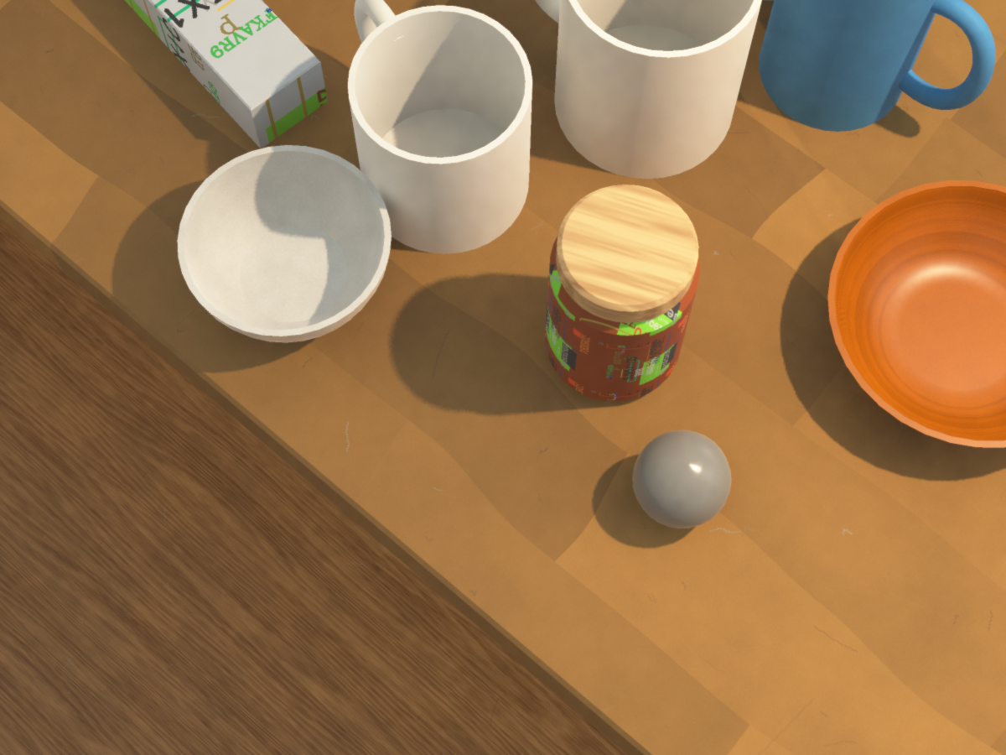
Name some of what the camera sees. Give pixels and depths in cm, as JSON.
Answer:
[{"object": "mug", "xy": [863, 59], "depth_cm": 74.2}, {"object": "jar", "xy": [620, 292], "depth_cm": 65.6}]

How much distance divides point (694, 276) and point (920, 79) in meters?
0.184

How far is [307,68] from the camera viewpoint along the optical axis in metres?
0.771

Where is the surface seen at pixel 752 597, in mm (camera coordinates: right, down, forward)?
(109, 96, 712)

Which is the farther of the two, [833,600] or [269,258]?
[269,258]

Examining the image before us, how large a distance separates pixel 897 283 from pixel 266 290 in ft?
0.971

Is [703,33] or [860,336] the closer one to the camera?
[860,336]

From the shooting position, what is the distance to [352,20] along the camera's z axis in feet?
2.705

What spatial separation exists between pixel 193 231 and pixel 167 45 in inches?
4.96

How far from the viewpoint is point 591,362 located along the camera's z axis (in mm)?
705

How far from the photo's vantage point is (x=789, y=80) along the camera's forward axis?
2.563 feet

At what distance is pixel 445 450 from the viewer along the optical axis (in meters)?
0.738

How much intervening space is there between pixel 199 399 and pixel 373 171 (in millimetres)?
937

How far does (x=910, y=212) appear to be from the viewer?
0.756m

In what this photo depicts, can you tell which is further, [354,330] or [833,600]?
[354,330]

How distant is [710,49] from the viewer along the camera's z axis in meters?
0.695

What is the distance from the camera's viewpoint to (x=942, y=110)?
0.805 m

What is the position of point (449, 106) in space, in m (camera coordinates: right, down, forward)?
(-0.026, -0.133, 0.798)
